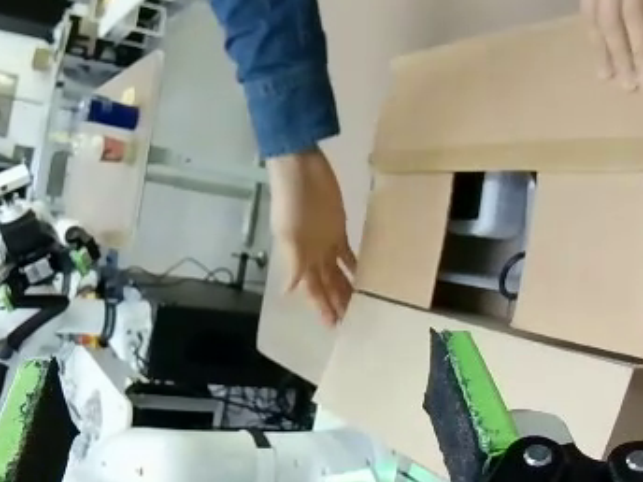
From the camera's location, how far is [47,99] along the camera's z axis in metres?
5.009

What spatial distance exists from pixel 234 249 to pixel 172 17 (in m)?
1.896

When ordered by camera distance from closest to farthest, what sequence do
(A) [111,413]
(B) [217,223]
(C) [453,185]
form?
1. (C) [453,185]
2. (A) [111,413]
3. (B) [217,223]

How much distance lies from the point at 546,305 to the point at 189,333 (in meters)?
1.604

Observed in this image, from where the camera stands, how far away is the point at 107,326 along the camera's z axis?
1952mm

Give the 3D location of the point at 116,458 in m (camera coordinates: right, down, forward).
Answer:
(-0.250, 0.277, 0.801)

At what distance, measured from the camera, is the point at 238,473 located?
863 mm

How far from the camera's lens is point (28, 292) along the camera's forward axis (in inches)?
30.80

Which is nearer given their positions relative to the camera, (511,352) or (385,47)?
(511,352)

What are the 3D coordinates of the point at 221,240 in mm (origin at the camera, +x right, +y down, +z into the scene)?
(-459, -3, 3124)

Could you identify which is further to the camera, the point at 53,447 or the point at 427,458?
the point at 427,458

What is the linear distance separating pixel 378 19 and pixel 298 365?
1.651ft

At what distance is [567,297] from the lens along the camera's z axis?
18.75 inches

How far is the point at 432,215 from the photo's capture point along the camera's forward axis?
622mm

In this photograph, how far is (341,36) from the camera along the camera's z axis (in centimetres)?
99.8

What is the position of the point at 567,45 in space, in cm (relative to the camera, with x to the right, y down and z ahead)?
(19.7, -14.9, 50.0)

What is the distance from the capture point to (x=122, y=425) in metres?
1.813

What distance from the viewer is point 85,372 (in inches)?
87.45

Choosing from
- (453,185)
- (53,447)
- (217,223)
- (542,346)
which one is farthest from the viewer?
(217,223)

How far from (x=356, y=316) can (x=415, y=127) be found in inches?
7.67

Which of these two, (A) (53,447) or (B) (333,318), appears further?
(B) (333,318)

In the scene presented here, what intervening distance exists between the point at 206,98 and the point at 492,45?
116.68 inches

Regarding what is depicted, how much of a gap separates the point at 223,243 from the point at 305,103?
2522 mm
